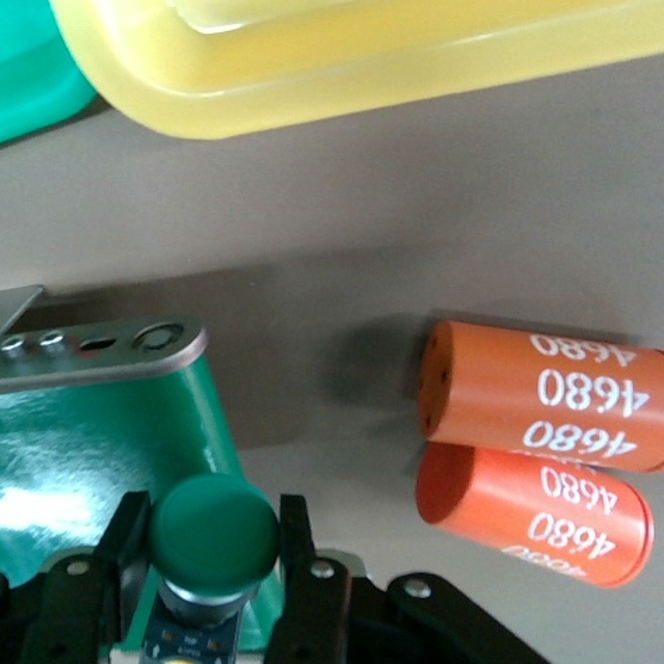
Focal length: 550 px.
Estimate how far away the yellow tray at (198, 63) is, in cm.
14.3
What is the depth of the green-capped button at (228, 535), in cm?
14.5
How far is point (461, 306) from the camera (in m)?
0.207
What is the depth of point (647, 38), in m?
0.130
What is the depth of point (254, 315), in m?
0.221
